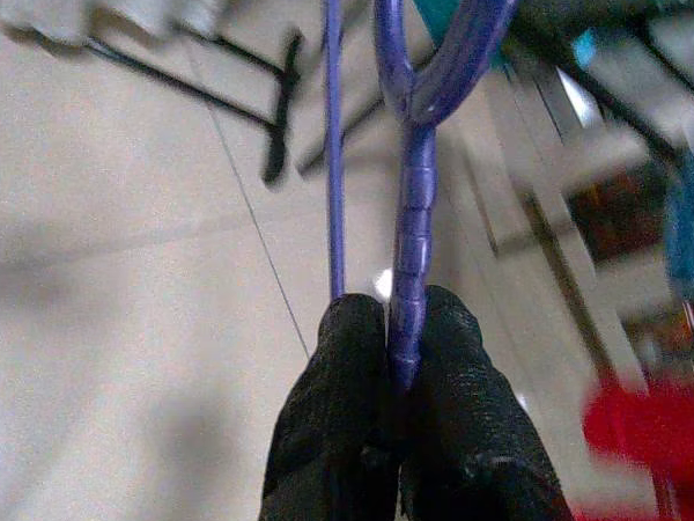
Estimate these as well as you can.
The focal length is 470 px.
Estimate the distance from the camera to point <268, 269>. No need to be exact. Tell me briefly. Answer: The camera's distance to point <268, 269> comes out to 86 centimeters.
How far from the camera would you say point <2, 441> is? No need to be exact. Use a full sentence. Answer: From the viewpoint of this photo, point <2, 441> is 59 centimeters away.
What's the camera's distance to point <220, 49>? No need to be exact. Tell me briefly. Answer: The range from the camera to point <220, 49> is 94 centimeters.
